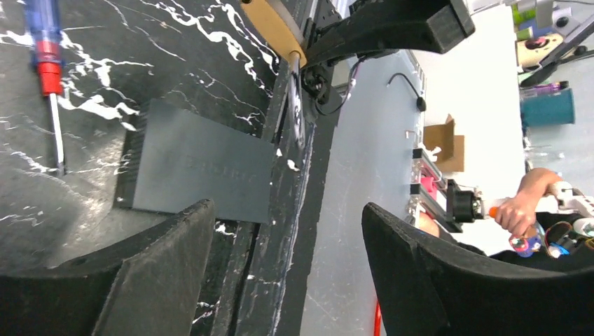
Is the spot at pixel (230, 187) further back in the scene than the spot at pixel (431, 210)? -> No.
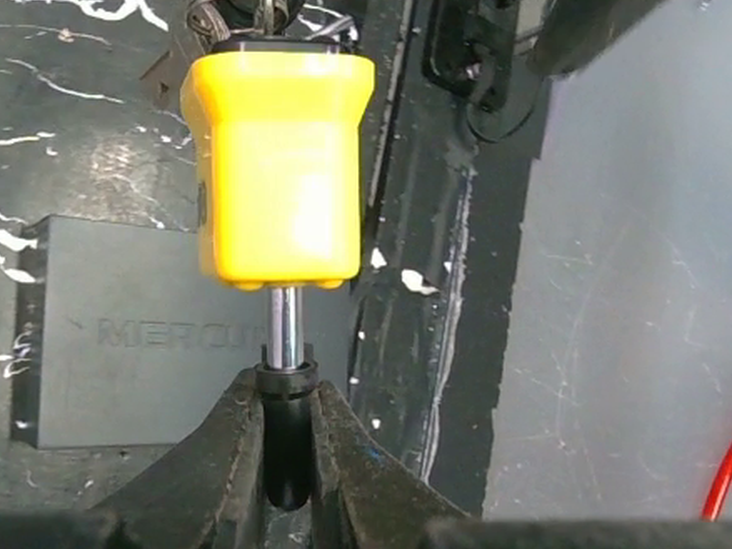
Is the spot at pixel (626, 366) further back in the scene than the spot at pixel (239, 127)? -> Yes.
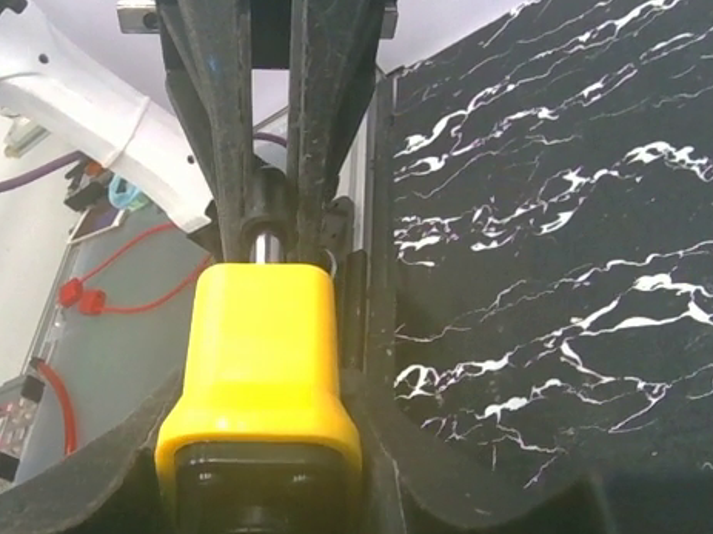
Is the spot at pixel (228, 90) further back in the scene than the spot at pixel (370, 319)? -> No.
